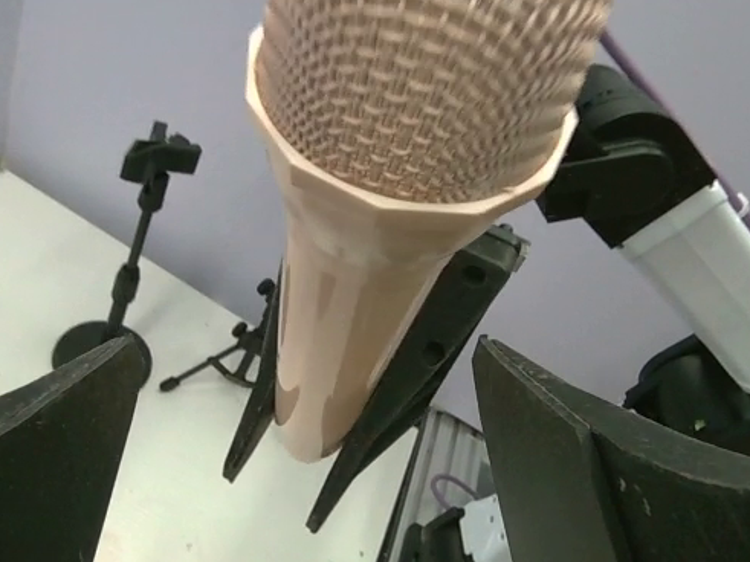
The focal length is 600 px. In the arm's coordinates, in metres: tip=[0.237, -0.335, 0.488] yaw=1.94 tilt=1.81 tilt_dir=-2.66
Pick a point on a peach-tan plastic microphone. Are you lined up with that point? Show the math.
Peach-tan plastic microphone: at (423, 43)
Spot straight below the gripper: (305, 354)
Error right in the picture ≈ -0.018 m (measured in the arm's xy plane; from this camera angle, the point appears right of the landing spot)
Error up in the picture ≈ -0.043 m (measured in the arm's xy plane; from this camera angle, the point appears above the landing spot)
Picture right, in the arm's axes = (cos(yaw), sin(yaw)) = (cos(1.94), sin(1.94)) = (-0.361, 0.933)
Picture up, in the arm's axes = (-sin(yaw), cos(yaw)) = (-0.933, -0.361)
Move = error right × picture right + error up × picture up = -0.018 × (-0.361, 0.933) + (-0.043) × (-0.933, -0.361) = (0.047, -0.001) m
New position = tip + move = (0.237, -0.335) + (0.047, -0.001) = (0.284, -0.336) m
Distance to move = √(0.047² + (-0.001)²) = 0.047 m
Lined up (within 0.02 m)? 0.047 ≥ 0.02, so no
